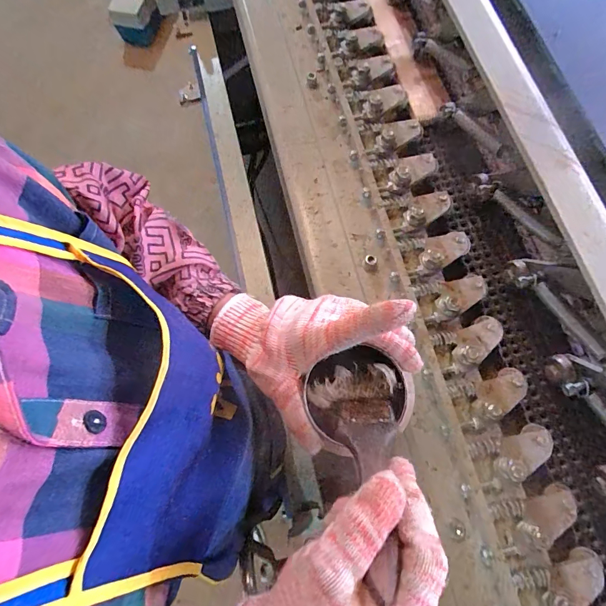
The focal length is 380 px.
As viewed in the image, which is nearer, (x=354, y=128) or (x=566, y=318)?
(x=566, y=318)

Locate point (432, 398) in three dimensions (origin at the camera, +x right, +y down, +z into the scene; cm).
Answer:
(14.4, 10.6, 42.0)

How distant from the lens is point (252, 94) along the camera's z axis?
3.777 feet

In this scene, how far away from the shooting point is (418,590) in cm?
18.4

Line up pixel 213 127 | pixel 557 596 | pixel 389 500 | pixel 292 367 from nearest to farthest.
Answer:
1. pixel 389 500
2. pixel 292 367
3. pixel 557 596
4. pixel 213 127

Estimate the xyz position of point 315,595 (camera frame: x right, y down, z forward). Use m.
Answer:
(0.006, 0.145, 0.187)

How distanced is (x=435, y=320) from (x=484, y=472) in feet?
0.55

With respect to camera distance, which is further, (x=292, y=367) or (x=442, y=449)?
(x=442, y=449)

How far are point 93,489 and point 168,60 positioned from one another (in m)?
1.69

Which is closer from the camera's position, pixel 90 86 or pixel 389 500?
pixel 389 500

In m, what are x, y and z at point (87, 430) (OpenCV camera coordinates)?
(-0.111, 0.065, 0.195)

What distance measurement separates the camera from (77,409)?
0.20 meters

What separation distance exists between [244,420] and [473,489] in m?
0.24

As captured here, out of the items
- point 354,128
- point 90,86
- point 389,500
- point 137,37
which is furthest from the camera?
point 90,86

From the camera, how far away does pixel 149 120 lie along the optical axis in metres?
1.62

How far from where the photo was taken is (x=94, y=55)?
5.255 feet

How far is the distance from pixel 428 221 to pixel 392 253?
2.51 inches

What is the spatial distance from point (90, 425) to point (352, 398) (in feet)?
0.60

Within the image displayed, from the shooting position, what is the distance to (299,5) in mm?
568

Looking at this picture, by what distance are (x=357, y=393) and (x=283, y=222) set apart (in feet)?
3.35

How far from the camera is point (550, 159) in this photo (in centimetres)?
35.1

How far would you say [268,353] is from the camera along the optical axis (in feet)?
1.00

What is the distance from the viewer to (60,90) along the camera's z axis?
1686 millimetres
